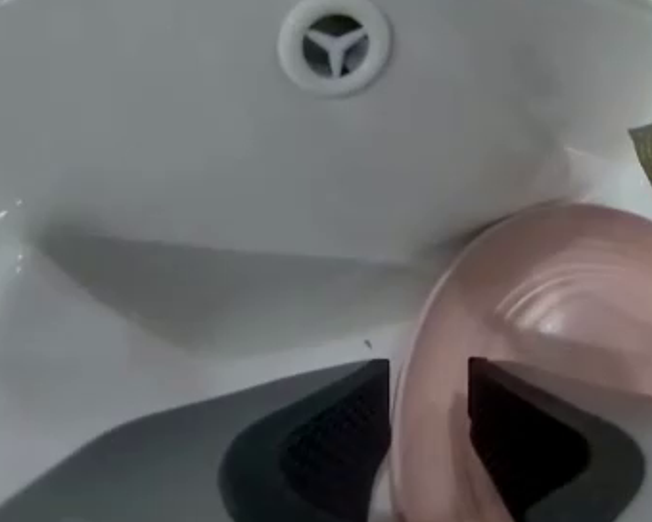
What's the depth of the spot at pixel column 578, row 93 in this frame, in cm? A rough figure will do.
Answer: Around 8 cm
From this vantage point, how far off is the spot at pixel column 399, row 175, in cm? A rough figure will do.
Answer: Around 10 cm
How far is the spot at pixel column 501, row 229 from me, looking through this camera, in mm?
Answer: Around 122 mm
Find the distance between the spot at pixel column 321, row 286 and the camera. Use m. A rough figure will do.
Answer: Around 0.13 m
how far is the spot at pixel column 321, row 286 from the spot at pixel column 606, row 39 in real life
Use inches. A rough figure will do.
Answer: Around 7 in
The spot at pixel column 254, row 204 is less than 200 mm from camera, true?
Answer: Yes
